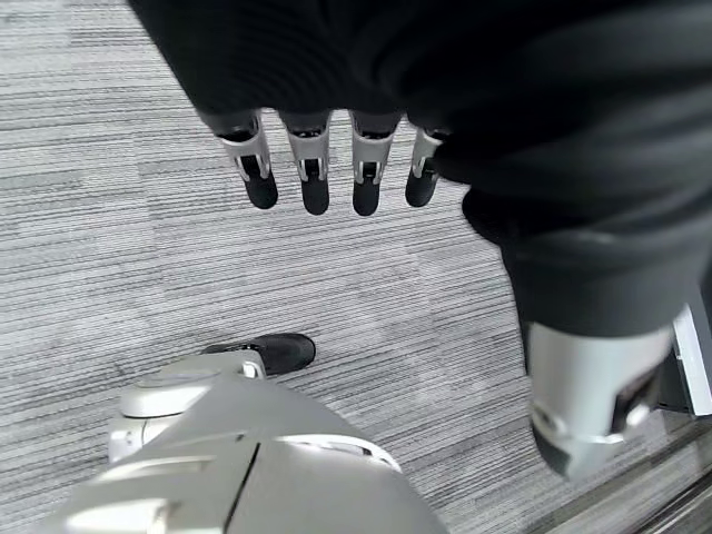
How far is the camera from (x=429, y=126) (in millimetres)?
69

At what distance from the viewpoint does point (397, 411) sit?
0.670 metres

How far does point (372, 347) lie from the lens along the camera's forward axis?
0.670 meters

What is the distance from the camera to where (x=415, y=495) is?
13.7 cm

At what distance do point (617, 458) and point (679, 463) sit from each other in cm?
20.9

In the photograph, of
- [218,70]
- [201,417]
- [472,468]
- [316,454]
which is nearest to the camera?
[218,70]

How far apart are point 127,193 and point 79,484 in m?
0.454

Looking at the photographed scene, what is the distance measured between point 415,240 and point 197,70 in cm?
66.7

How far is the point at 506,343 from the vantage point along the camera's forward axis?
75.8cm

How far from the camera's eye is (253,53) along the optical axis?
68mm

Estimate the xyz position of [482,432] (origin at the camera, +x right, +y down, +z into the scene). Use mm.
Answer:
(242, 297, 715)

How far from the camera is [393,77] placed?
61 mm

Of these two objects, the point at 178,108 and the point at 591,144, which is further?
the point at 178,108

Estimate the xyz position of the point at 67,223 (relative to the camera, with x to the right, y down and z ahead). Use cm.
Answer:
(-46.7, -10.1, 55.3)

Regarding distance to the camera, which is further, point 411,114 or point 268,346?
point 268,346

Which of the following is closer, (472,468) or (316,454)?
(316,454)

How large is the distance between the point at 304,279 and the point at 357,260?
11.1cm

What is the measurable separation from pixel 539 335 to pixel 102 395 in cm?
65.4

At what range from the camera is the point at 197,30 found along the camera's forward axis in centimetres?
6.3

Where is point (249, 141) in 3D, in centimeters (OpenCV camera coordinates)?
(-4.1, -5.3, 12.7)

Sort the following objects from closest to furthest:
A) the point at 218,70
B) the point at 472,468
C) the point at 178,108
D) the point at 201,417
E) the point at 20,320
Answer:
the point at 218,70 < the point at 201,417 < the point at 20,320 < the point at 178,108 < the point at 472,468

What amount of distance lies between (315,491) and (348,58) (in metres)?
0.120

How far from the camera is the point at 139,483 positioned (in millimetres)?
120
